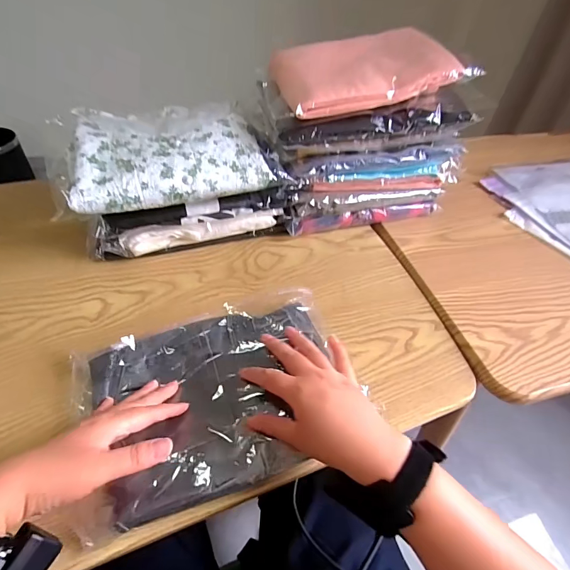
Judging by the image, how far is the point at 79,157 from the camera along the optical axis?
0.440m

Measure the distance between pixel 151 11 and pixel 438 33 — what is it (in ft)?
4.361

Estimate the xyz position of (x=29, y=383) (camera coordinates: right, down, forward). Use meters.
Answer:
(-0.265, 0.102, 0.389)

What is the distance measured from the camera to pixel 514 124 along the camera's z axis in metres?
1.584

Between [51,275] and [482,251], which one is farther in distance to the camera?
[482,251]

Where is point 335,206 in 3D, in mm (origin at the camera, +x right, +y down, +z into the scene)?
(77, -119, 569)

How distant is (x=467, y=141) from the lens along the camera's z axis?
0.959 m

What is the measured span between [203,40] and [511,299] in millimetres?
1358

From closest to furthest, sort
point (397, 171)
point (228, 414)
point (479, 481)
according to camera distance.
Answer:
point (228, 414) → point (397, 171) → point (479, 481)

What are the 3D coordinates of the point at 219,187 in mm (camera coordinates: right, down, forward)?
(-81, -122, 468)

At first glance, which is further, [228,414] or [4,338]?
[4,338]

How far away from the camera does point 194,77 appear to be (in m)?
1.389

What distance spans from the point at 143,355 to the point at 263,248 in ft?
0.790

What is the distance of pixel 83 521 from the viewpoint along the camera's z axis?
0.306 m

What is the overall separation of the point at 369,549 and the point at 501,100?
1.812 meters

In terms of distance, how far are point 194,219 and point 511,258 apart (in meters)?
0.474

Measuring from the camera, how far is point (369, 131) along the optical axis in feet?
1.652

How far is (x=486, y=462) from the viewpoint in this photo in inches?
44.42

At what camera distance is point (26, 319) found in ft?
1.466

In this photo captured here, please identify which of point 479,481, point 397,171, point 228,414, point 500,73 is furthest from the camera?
point 500,73

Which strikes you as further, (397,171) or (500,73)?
(500,73)

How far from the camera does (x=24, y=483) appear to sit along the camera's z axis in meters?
0.250

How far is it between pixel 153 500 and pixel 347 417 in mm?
177
